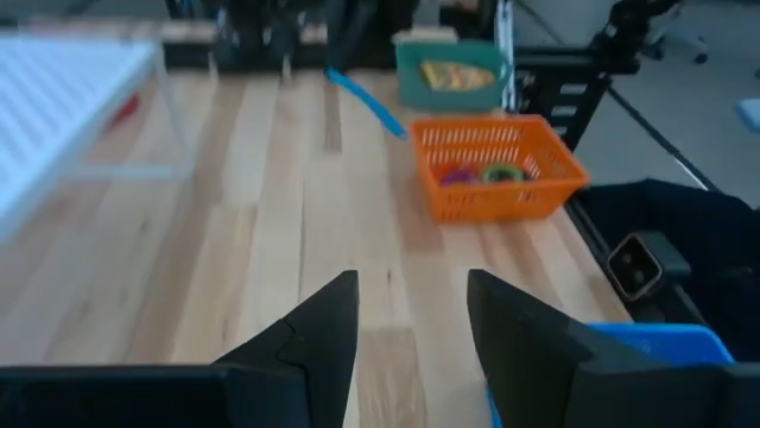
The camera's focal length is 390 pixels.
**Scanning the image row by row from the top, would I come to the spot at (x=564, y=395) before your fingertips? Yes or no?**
No.

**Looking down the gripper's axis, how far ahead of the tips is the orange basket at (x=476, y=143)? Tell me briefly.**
34.1cm from the fingertips.

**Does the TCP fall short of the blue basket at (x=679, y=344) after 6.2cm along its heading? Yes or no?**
yes

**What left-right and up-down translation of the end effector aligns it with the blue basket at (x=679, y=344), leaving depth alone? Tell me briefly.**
About 18.7cm to the right and 11.0cm down.

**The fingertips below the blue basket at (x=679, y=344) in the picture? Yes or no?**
No.

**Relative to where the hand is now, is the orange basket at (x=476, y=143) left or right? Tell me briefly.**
Right, I think.

